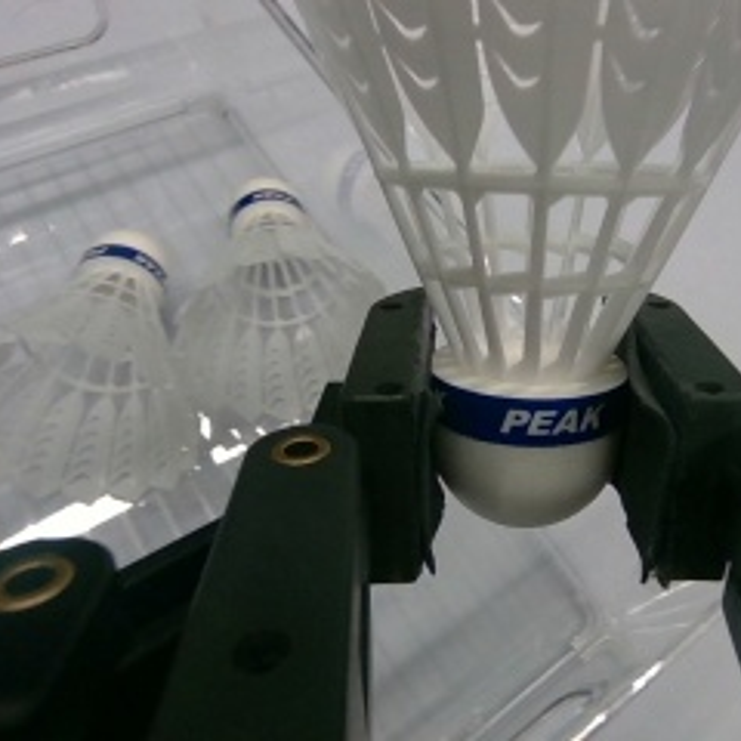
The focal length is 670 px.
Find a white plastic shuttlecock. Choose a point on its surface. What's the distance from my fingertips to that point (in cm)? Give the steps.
Where the fingertips would meet: at (502, 341), depth ≈ 10.8 cm
White plastic shuttlecock: at (57, 406), depth ≈ 20.4 cm
Forward = object depth - fingertip depth = 20.4 - 10.8 = 9.6 cm
Right of the fingertips ≈ -13.2 cm
Down from the fingertips ≈ 1.5 cm
Straight-line distance = sqrt(forward^2 + right^2 + down^2) = sqrt(9.6^2 + (-13.2)^2 + 1.5^2) = 16.4 cm
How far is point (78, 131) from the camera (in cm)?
25.6
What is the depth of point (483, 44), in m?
0.061
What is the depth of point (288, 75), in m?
0.290
